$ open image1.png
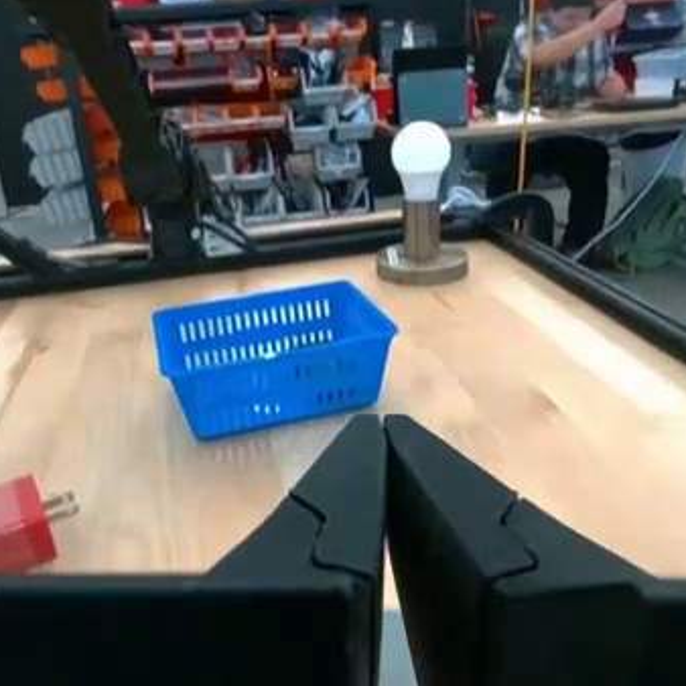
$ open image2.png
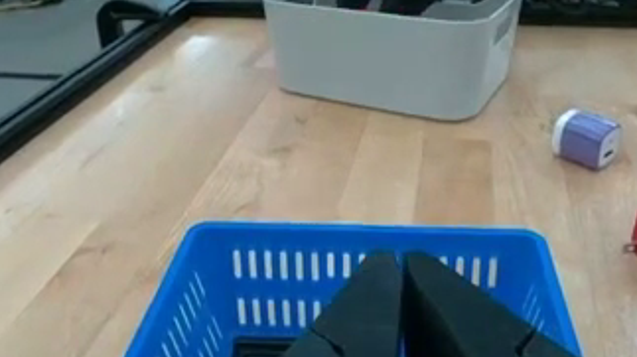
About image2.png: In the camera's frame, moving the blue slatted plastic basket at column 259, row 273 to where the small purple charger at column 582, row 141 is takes 0.198 m right, 0.063 m up and 0.138 m forward.
